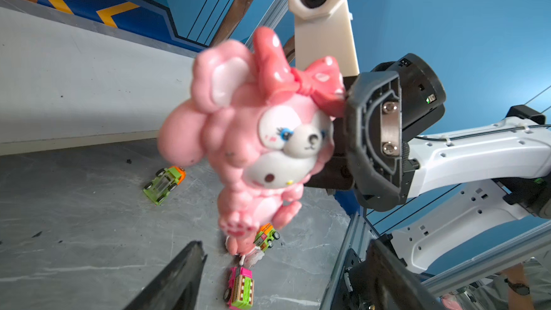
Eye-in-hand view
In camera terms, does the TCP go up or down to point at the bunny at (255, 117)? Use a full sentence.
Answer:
In image space, the end effector points at the bunny at (255, 117) after moving up.
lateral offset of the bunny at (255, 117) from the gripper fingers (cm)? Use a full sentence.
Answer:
Centering the tool tip on the bunny at (255, 117) calls for a sideways translation of 0.8 centimeters left.
